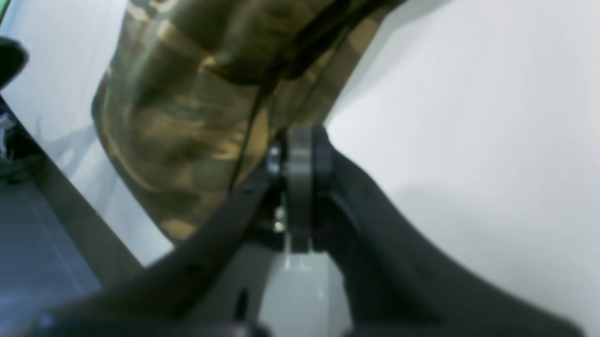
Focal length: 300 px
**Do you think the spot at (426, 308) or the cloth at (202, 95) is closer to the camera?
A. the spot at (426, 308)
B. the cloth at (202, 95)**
A

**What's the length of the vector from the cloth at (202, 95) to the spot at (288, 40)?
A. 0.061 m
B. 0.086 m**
A

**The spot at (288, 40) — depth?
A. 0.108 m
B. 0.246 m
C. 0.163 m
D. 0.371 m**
C

